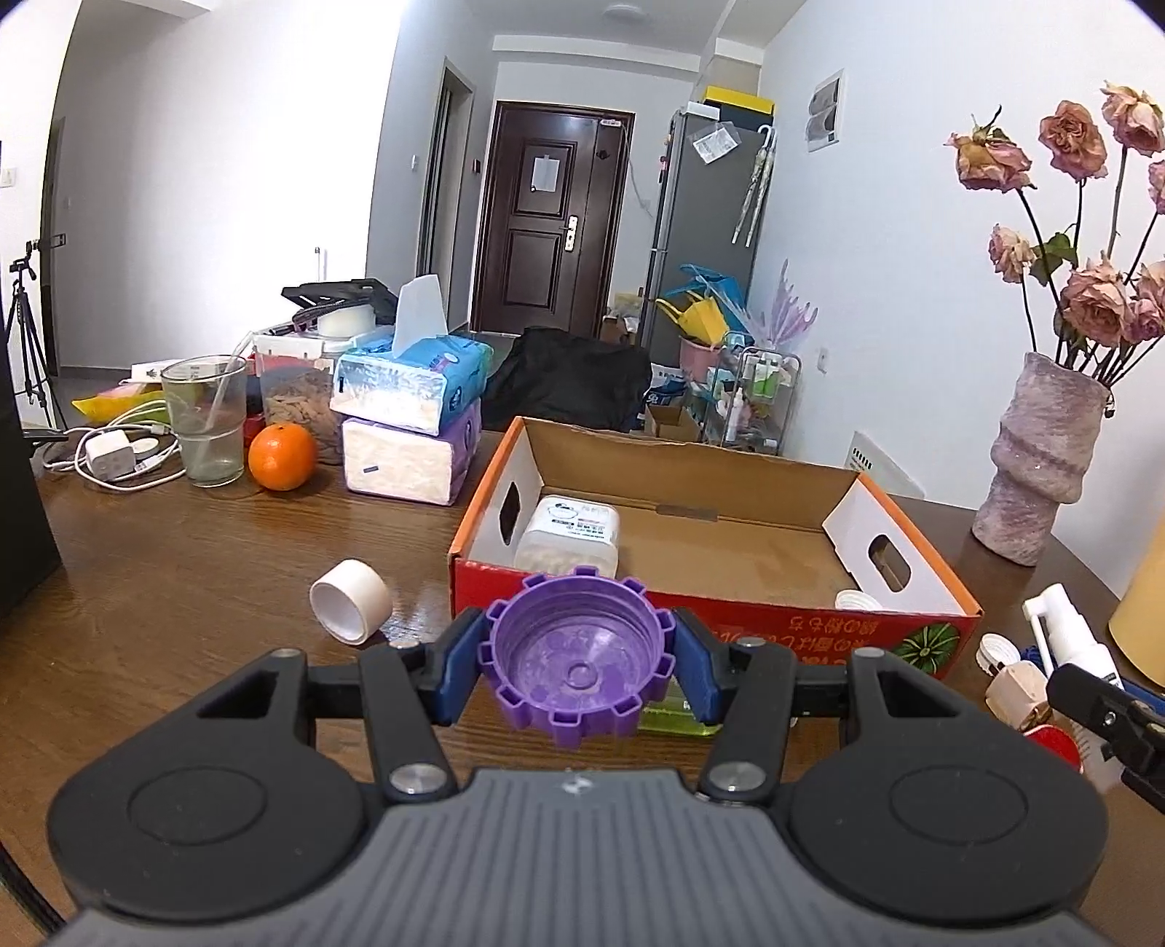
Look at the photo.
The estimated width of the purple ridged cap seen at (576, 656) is 4.7cm.
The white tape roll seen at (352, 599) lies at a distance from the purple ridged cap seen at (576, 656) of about 17.7cm.
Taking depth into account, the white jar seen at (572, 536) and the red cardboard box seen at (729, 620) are 12.2cm apart.
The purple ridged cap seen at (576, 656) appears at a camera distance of 14.1cm.
